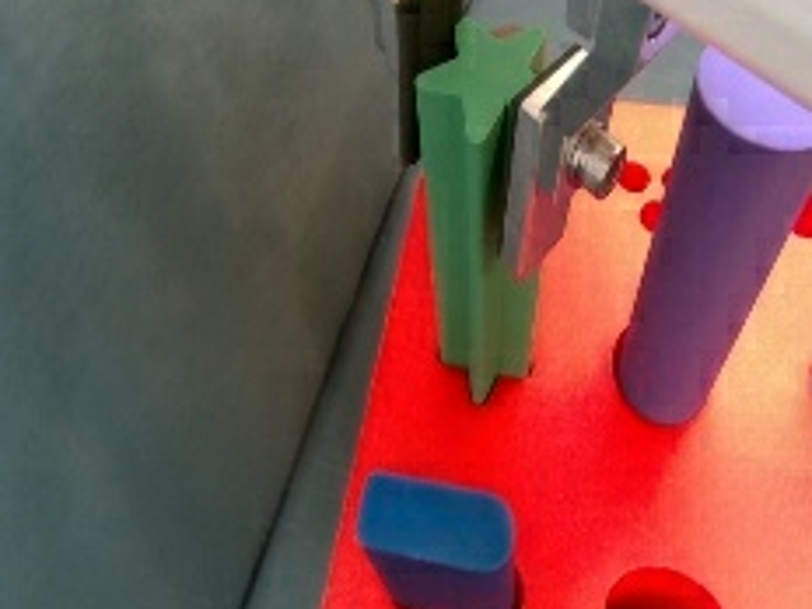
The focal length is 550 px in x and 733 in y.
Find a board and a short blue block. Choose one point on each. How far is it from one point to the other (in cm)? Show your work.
Board: pixel (561, 495), depth ≈ 18.8 cm
Short blue block: pixel (449, 544), depth ≈ 14.1 cm
Difference in the image plane ≈ 4.0 cm
Depth difference = 18.8 - 14.1 = 4.7 cm
Straight-line distance = sqrt(difference in the image plane^2 + depth difference^2) = sqrt(4.0^2 + 4.7^2) = 6.2 cm
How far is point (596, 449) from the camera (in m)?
0.195
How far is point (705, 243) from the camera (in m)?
0.147
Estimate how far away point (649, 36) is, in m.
0.097
